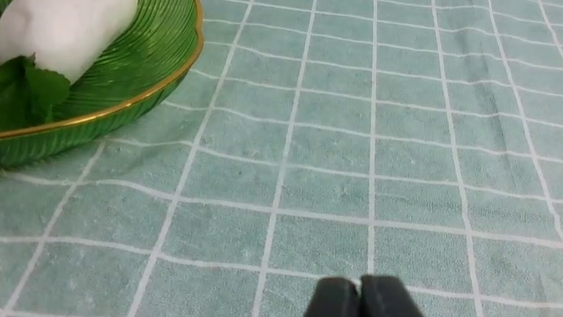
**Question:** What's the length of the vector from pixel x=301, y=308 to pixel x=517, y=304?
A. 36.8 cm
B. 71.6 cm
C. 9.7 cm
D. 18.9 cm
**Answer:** C. 9.7 cm

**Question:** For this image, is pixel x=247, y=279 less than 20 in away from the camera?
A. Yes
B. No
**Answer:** A. Yes

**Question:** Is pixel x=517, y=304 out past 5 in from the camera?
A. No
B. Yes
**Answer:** B. Yes

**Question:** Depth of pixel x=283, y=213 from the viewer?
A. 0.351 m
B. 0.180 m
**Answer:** A. 0.351 m

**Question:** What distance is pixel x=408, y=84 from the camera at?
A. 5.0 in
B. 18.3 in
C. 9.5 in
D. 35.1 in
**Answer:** B. 18.3 in

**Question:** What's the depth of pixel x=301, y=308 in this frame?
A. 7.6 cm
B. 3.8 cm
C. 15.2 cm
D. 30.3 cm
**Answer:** D. 30.3 cm

